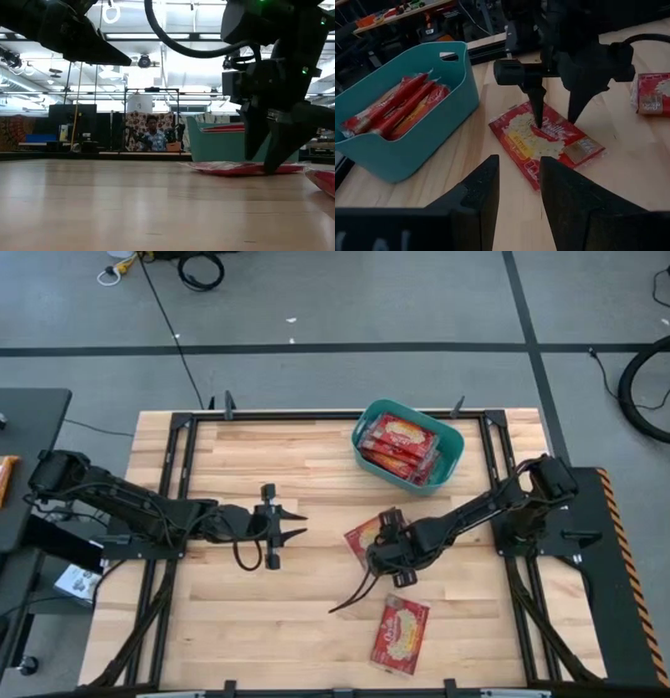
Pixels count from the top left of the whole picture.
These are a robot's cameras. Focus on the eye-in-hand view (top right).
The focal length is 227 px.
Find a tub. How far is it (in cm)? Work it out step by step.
Pixel: (403, 142)
Endpoints: (344, 155), (471, 72)
Span in pixels = sqrt((471 - 344)^2 + (155 - 72)^2) = 152 px
Real span ≈ 23.9 cm
Depth = focal length * real span / span in pixels = 227 * 23.9 / 152 = 35.7 cm
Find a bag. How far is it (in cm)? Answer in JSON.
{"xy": [543, 142], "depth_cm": 33.5}
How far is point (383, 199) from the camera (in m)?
0.35
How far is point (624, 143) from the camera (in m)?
0.30
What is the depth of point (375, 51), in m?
2.65
